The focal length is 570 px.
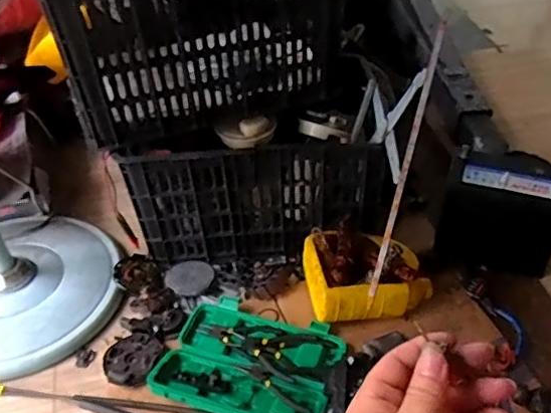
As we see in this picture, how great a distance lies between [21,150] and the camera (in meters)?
1.332

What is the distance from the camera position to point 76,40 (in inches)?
36.70

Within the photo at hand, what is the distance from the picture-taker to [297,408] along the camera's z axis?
89.9 cm

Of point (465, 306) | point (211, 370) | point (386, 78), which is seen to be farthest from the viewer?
point (386, 78)

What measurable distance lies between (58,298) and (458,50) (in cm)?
132.4

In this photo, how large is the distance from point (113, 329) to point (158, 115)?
1.335ft

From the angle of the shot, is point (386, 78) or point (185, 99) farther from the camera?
point (386, 78)

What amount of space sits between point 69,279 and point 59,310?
0.071 metres

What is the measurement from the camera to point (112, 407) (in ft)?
3.150

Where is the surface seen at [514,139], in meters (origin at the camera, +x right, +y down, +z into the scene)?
(0.666, -0.188, 1.557)

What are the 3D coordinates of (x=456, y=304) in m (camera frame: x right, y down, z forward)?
(0.362, 0.196, 1.089)

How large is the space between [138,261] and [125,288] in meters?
0.073

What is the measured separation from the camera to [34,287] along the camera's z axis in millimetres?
1141

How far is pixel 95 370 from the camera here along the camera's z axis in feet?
3.364

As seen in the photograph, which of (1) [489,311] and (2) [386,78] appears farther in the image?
(2) [386,78]

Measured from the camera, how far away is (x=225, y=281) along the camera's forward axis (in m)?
1.145

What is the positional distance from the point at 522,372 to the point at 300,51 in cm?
71.3

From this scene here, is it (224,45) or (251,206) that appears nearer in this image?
(224,45)

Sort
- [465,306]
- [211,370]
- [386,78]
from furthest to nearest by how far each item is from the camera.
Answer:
[386,78]
[465,306]
[211,370]

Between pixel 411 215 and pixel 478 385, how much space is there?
104.4 cm

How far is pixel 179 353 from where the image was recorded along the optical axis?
3.311 feet

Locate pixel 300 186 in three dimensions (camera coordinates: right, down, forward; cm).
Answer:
(4.9, -3.7, 110.5)

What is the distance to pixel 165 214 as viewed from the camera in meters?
1.123
